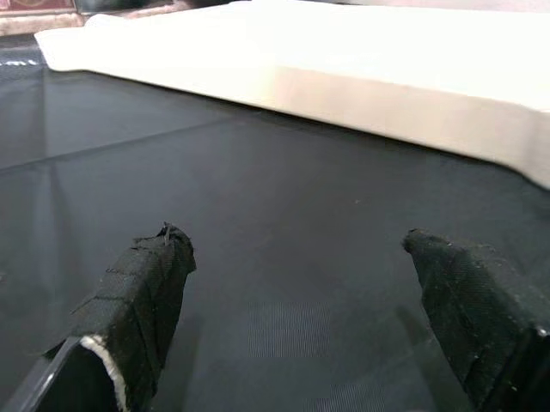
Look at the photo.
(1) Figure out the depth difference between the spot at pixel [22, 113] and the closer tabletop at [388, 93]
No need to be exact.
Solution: 3 inches
